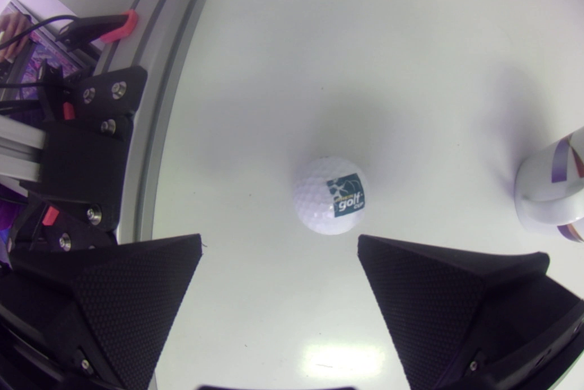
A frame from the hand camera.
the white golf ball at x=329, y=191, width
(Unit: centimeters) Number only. 3.6
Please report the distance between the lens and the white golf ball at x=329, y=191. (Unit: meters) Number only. 0.123
